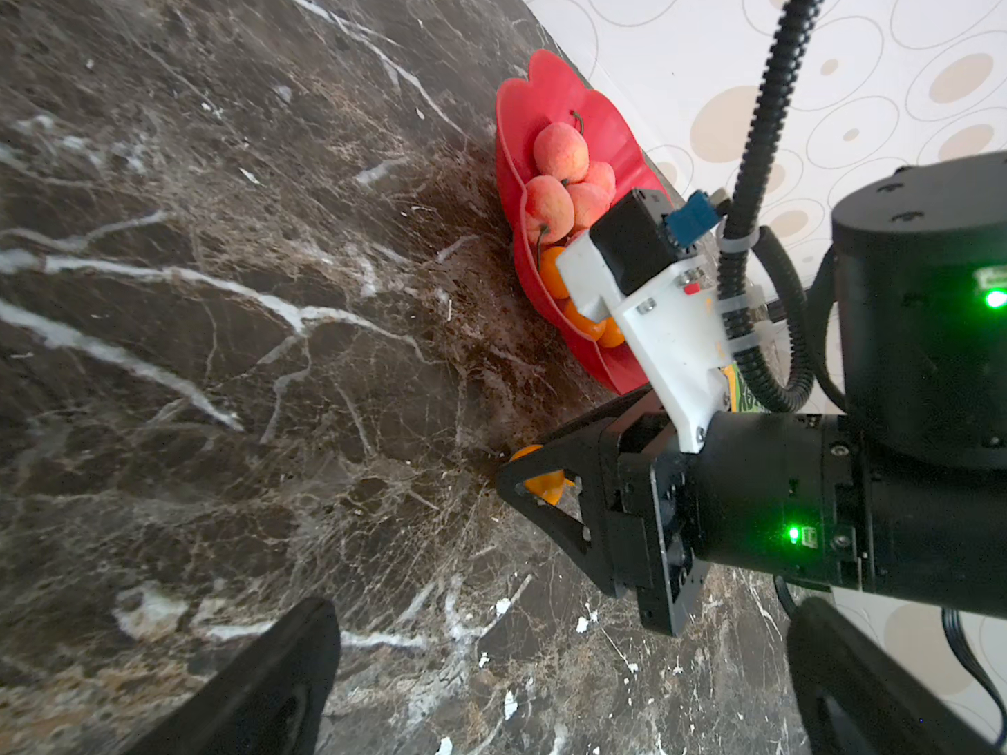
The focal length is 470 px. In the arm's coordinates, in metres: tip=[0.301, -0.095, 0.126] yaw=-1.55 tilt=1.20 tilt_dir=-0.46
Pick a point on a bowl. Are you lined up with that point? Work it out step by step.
Bowl: pixel (522, 110)
Spot straight below the gripper: (302, 625)
Gap right in the image ~ 0.047 m
Gap up in the image ~ 0.272 m
Image right, in the arm's axes = (cos(yaw), sin(yaw)) = (cos(-1.55), sin(-1.55)) = (0.021, -1.000)
Image up, in the arm's axes = (-sin(yaw), cos(yaw)) = (1.000, 0.021)
Move = gap right * image right + gap up * image up = 0.047 * (0.021, -1.000) + 0.272 * (1.000, 0.021) = (0.273, -0.041) m
Goal = tip + move = (0.301, -0.095) + (0.273, -0.041) = (0.574, -0.136) m
Length of the move = sqrt(0.273**2 + (-0.041)**2) = 0.276 m
Lined up (within 0.02 m)? 0.276 >= 0.02, so no
